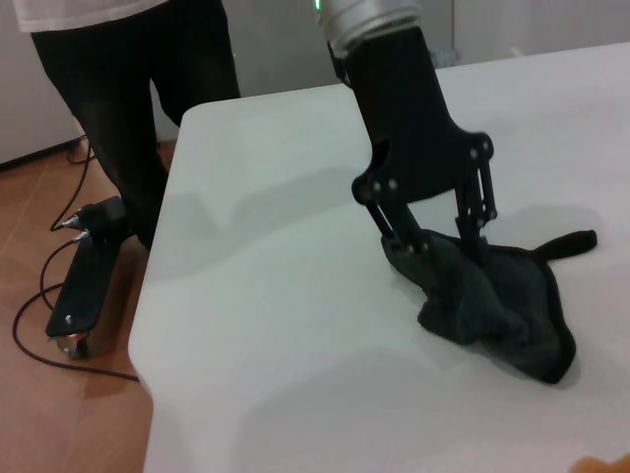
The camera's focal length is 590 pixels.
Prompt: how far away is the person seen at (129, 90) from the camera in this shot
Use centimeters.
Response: 130.3 cm

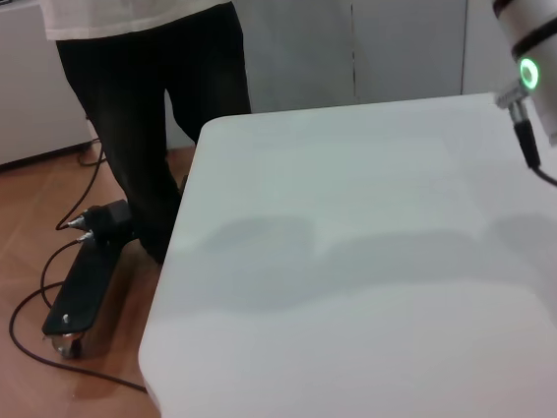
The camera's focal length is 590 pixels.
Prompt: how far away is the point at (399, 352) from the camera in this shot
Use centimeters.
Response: 37.3 cm

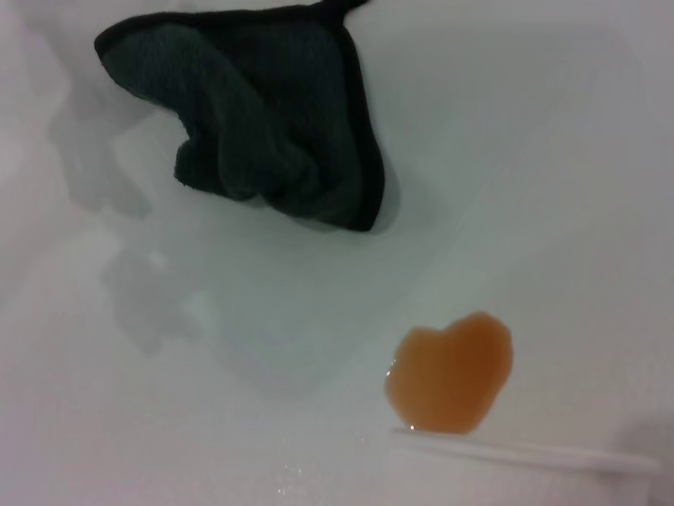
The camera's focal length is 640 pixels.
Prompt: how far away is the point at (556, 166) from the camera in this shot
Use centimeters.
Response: 24.7 cm

